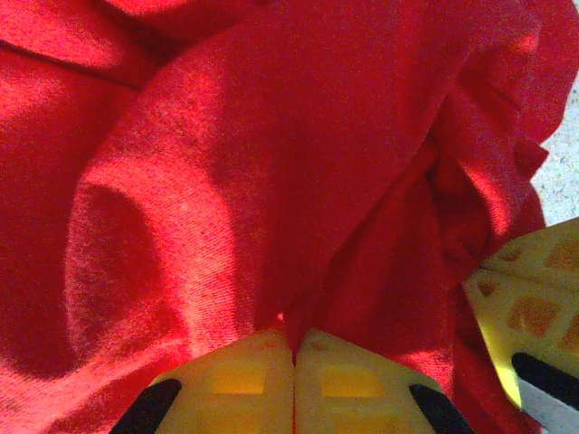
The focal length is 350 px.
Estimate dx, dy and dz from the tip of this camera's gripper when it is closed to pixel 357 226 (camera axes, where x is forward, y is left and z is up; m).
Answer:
(0.001, -0.017, 0.032)

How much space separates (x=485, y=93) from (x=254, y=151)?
7.3cm

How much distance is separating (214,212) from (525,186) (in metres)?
0.09

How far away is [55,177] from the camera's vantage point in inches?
3.39

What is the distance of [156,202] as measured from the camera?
80mm

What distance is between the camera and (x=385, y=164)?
0.09 meters

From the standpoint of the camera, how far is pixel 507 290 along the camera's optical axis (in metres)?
0.09

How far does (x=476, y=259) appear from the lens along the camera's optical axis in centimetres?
10.3

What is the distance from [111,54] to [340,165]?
66 millimetres

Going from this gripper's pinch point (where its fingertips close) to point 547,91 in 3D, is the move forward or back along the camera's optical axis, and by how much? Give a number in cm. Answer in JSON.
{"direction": "forward", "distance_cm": 5.4}

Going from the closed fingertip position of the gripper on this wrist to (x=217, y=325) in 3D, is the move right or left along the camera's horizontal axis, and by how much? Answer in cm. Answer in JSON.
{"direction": "left", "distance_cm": 1.9}

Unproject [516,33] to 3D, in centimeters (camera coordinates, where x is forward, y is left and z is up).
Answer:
(9.6, -6.3, 5.1)

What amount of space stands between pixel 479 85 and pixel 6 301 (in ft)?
0.45

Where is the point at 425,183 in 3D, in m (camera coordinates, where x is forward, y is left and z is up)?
(0.105, -0.041, 0.010)

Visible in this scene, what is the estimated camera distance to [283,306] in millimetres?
86

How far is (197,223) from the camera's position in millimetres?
81

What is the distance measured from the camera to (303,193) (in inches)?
3.41

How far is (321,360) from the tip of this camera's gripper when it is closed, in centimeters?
2.3

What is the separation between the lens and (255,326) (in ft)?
0.28

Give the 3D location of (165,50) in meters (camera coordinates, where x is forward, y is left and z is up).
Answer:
(0.096, 0.034, 0.046)

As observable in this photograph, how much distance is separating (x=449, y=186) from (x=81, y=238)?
97 millimetres
